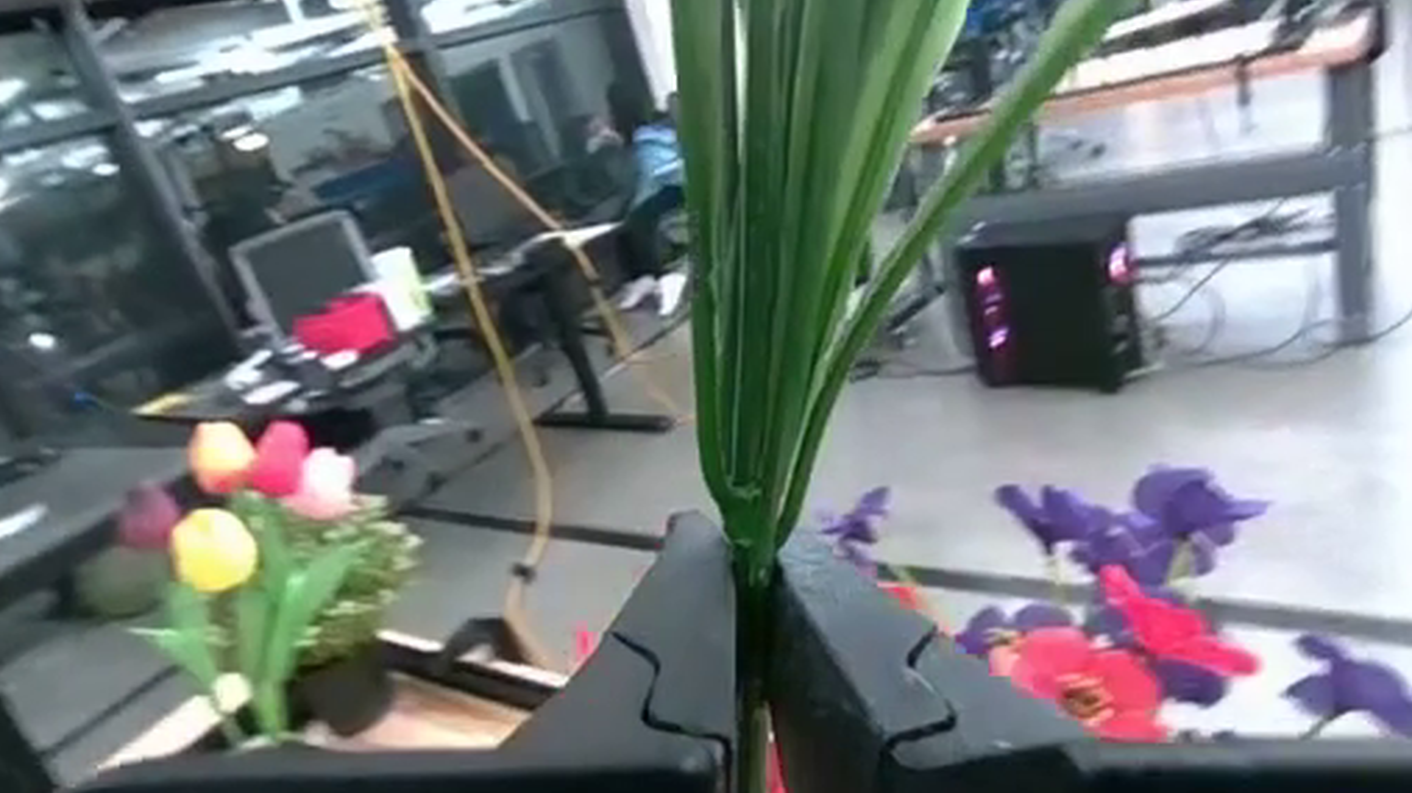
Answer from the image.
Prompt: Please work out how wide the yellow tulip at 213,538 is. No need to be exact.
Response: 0.04 metres

